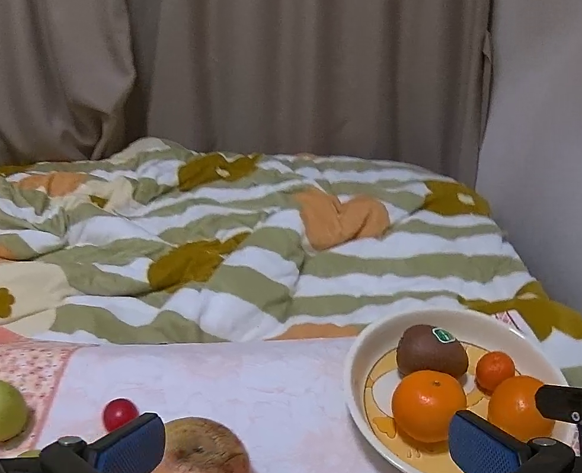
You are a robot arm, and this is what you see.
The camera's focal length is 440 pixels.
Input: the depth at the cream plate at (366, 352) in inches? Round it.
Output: 14
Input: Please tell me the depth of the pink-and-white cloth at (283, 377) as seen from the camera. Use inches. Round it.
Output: 14
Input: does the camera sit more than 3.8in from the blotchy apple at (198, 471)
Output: Yes.
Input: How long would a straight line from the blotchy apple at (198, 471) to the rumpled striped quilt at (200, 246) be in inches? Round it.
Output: 26
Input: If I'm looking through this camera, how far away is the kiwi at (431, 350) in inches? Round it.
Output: 13
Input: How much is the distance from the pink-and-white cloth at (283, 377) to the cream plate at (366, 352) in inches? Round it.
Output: 3
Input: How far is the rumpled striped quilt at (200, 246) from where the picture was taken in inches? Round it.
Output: 34
